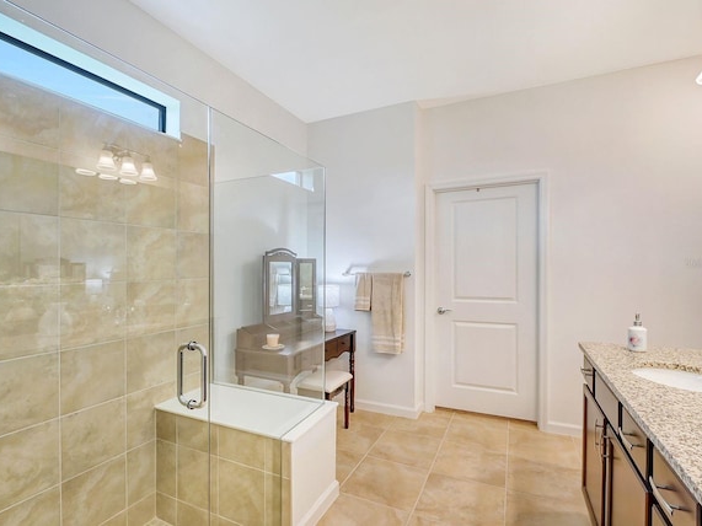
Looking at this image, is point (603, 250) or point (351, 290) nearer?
point (603, 250)

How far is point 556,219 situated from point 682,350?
4.27 ft

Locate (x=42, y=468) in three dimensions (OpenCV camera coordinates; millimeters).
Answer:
(-1311, 874, 1458)

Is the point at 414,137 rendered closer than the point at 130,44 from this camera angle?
No

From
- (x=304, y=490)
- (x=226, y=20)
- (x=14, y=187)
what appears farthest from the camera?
(x=226, y=20)

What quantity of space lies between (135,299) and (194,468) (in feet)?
3.06

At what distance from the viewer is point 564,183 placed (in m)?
2.81

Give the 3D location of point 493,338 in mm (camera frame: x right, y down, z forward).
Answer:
(1212, 645, 3077)

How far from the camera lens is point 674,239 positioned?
2.53 m

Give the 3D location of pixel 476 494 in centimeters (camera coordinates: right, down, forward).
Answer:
(71, 132, 206)

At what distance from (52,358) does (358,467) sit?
1810mm

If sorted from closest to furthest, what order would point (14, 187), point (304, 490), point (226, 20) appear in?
1. point (14, 187)
2. point (304, 490)
3. point (226, 20)

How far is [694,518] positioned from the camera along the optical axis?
0.71 metres

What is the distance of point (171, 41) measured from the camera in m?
2.09

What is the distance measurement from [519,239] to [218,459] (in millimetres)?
2680

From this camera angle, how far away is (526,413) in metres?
2.99

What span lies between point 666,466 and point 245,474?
5.11 ft

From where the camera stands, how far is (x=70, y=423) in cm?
156

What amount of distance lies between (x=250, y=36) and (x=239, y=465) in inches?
95.2

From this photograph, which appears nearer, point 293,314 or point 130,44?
point 130,44

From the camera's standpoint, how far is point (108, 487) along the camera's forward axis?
1.69 m

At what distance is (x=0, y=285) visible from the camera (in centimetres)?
136

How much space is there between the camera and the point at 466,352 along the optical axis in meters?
3.17
